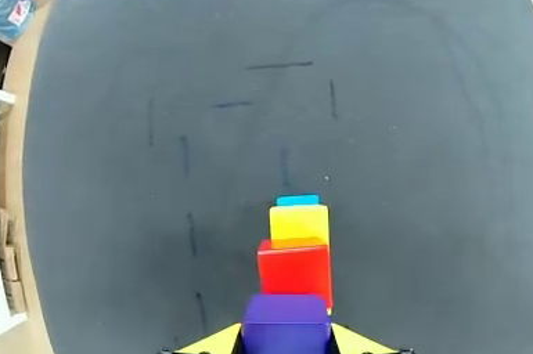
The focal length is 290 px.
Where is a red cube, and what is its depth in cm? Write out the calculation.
Location: (294, 266)
Edge pixels: (259, 275), (330, 273)
Size in the image = sqrt((330 - 259)^2 + (275 - 273)^2) = 71 px
Actual size: about 3.1 cm
Depth = focal length * actual size / size in the image = 290 * 3.1 / 71 = 12.7 cm
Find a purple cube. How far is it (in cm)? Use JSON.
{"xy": [285, 332], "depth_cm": 9.2}
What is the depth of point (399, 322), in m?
0.251
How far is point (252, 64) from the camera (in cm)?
23.1
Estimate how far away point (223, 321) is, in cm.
24.8
